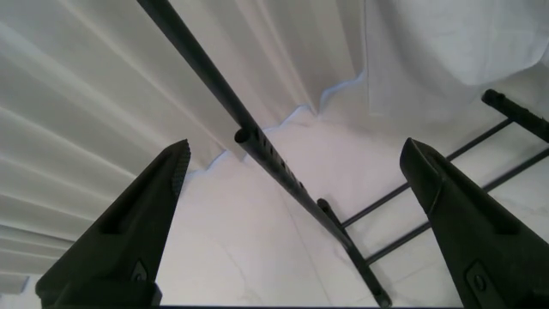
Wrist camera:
The picture puts the spot at (326, 30) at a depth of 105.4 centimeters.
The picture puts the spot at (159, 142) at a depth of 115.0 centimeters.
The picture puts the spot at (43, 132) at a depth of 88.4 centimeters.
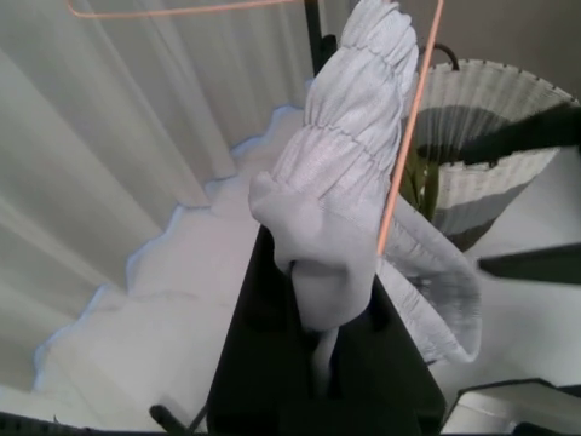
The picture puts the spot at (120, 314) at a depth of 127.1 centimeters.
The picture puts the spot at (489, 189) at a depth of 91.9 centimeters.
The picture puts the spot at (49, 263) at a depth of 112.5 centimeters.
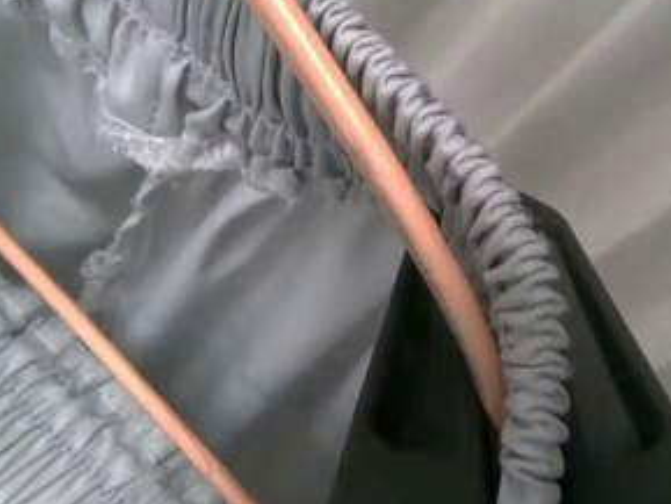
The picture puts the spot at (504, 24) at a depth of 121.8 centimeters.
The picture puts the spot at (556, 61) at a depth of 116.4 centimeters.
The picture puts the spot at (665, 240) at a depth of 106.6 centimeters.
